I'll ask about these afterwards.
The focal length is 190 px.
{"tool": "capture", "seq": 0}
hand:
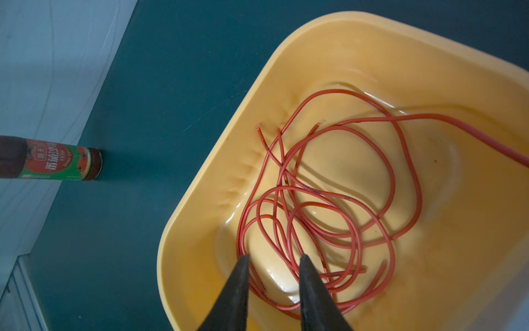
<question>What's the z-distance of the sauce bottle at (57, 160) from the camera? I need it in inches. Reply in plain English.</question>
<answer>Roughly 10.5 inches.</answer>
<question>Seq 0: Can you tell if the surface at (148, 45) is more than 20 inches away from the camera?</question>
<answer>no</answer>
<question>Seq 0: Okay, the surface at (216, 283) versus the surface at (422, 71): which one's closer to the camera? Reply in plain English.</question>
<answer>The nearer one is the surface at (422, 71).</answer>
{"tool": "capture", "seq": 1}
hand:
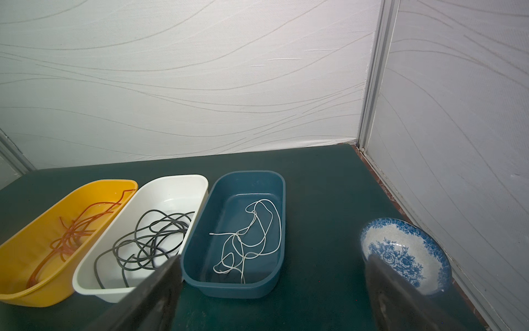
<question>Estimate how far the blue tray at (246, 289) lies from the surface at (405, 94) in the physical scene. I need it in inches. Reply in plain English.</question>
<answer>Around 20.3 inches, point to point.</answer>
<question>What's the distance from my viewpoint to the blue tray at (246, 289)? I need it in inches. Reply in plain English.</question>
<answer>I'd estimate 9.9 inches.</answer>
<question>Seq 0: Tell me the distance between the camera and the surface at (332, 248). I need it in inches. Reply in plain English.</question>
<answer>The depth is 6.4 inches.</answer>
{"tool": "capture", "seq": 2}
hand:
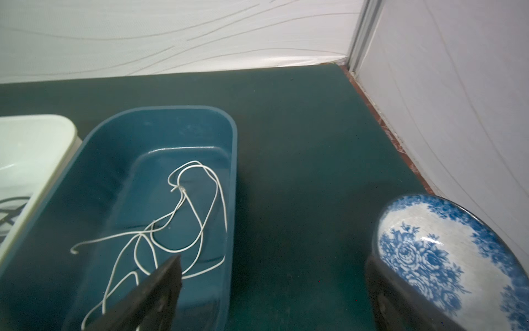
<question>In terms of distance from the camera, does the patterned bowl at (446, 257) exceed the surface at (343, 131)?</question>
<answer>no</answer>
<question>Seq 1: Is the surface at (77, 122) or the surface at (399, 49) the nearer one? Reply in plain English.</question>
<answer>The closer one is the surface at (399, 49).</answer>
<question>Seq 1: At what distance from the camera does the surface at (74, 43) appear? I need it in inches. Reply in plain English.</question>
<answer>18.9 inches, roughly.</answer>
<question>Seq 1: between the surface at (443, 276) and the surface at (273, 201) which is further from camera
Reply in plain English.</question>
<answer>My answer is the surface at (273, 201).</answer>
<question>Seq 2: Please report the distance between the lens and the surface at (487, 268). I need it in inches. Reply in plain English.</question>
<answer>The depth is 6.5 inches.</answer>
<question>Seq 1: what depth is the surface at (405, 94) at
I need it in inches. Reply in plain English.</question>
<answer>Maybe 17.8 inches.</answer>
